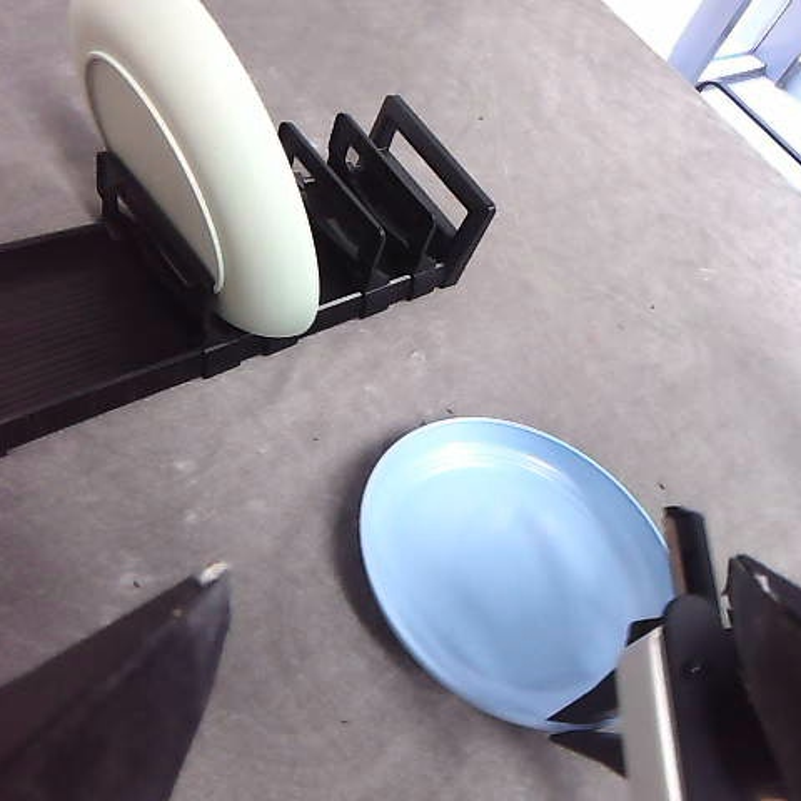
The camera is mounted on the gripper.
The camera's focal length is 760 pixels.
**Compute the x-y correction (end-effector frame, no approach) needed to point the gripper at the plate seen at (509, 584). No need to be exact.**
Shift 0.02 meters right and 0.19 meters down.

**The gripper needs to line up with the black rack seen at (167, 317); what side-to-side move does that take? No need to be exact.**
0.19 meters left, roughly.

**How far does the hand need to go straight ahead to be even with the black rack seen at (167, 317)? No need to be exact.**
Around 0.33 meters to go.

**how far do the fingers have to go forward to get to the plate seen at (509, 584)
No need to be exact.**
0.27 meters more.

